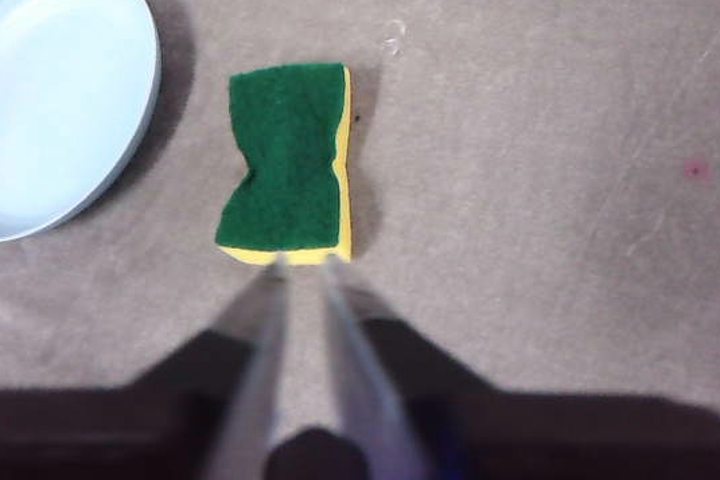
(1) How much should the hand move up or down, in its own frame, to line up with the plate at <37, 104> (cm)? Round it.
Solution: 5 down
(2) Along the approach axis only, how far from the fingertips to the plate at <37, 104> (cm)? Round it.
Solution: 29
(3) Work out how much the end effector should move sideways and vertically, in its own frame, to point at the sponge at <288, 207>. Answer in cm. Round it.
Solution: 1 left, then 6 down
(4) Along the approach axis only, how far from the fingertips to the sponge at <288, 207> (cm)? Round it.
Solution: 15
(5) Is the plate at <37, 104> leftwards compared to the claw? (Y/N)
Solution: Y
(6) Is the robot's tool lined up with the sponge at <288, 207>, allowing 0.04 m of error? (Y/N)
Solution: N
